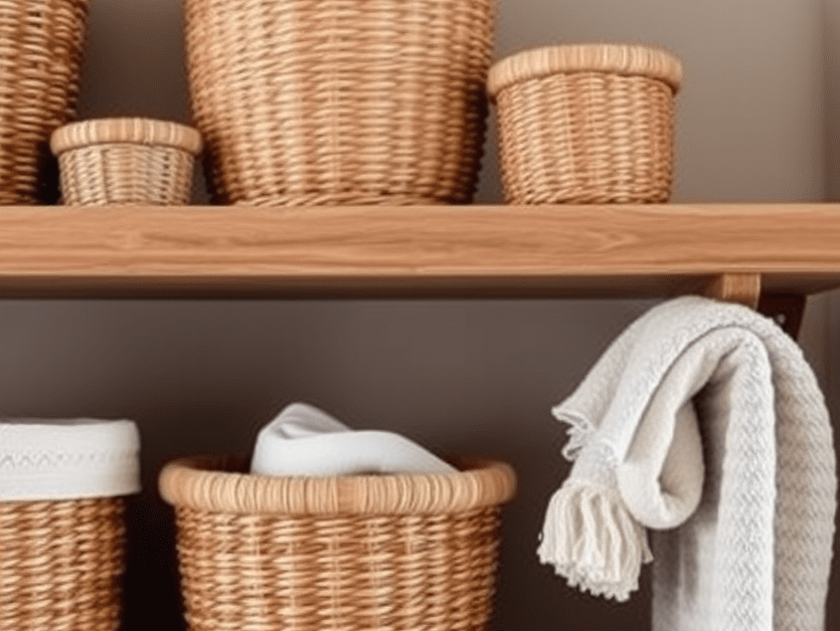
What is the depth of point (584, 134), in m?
1.034
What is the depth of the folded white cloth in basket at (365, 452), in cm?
107.9
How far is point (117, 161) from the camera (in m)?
1.053
